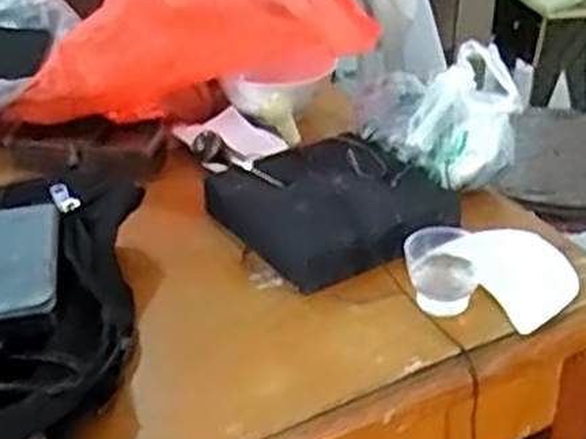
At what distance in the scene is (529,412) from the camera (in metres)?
0.67

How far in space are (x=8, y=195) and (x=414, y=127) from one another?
30.5cm

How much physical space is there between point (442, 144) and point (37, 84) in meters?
0.36

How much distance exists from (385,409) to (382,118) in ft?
1.00

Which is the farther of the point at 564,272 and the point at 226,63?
the point at 226,63

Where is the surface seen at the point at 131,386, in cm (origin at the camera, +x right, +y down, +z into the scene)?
(-9.8, 10.2, 55.6)

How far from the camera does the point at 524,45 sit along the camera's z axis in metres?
2.12

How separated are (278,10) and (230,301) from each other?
0.891 ft

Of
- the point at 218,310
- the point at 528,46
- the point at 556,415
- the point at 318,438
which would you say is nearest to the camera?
the point at 318,438

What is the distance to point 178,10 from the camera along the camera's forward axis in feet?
2.55

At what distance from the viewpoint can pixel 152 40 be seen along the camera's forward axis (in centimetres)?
79.0

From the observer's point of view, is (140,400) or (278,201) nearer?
(140,400)

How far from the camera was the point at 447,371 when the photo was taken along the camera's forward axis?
0.58 meters

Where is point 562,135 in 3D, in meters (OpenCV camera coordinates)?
(0.356, -0.111, 1.183)

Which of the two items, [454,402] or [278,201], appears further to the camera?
[278,201]

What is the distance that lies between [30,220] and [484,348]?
0.32 meters

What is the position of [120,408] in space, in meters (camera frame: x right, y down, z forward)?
(-0.100, 0.110, 0.532)

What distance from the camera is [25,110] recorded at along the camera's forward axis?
80.4cm

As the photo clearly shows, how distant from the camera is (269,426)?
0.53 metres

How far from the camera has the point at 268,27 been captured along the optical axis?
30.55 inches

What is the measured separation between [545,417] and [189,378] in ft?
0.94

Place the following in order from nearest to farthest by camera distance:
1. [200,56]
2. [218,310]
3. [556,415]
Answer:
1. [218,310]
2. [556,415]
3. [200,56]

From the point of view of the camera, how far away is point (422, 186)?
0.69 meters
